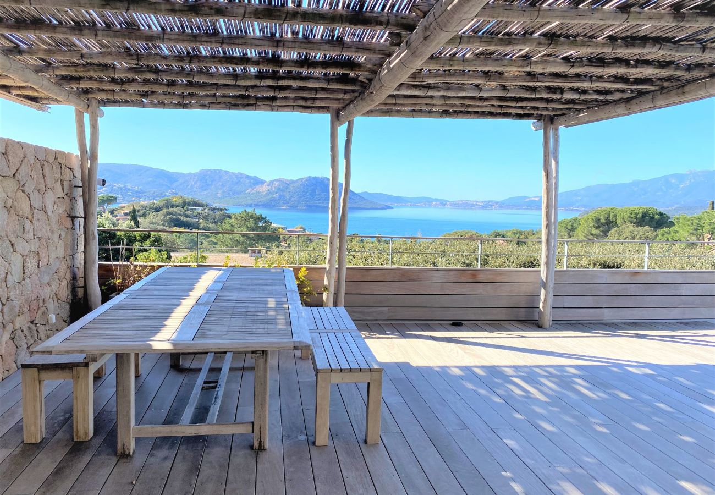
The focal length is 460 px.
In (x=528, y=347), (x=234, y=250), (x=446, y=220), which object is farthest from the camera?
(x=446, y=220)

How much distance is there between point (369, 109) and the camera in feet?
13.8

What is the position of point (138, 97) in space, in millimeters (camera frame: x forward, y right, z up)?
(4078, -1931, 1324)

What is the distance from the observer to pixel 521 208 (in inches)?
1396

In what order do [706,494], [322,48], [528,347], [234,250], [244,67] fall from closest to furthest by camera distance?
[706,494] → [322,48] → [244,67] → [528,347] → [234,250]

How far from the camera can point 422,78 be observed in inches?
133

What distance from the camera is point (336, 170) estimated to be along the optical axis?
4.67 metres

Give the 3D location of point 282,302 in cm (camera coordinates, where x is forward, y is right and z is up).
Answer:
(276, -45, -33)

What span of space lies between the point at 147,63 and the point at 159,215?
16522mm

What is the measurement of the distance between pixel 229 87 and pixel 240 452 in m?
2.79

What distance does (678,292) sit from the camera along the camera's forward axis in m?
5.59

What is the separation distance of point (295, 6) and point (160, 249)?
377cm

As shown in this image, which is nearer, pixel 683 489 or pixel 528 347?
pixel 683 489

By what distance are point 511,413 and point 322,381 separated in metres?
1.28

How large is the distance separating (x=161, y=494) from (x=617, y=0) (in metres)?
3.16

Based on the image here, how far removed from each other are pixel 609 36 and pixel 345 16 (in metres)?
1.65

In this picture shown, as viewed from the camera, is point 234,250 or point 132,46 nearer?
point 132,46

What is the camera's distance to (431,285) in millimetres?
5207

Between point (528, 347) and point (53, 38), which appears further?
point (528, 347)

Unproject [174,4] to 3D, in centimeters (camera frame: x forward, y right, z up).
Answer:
(230, -91, 121)

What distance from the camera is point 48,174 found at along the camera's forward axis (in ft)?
12.5

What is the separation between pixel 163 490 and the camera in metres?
1.95

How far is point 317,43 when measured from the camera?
9.36 feet
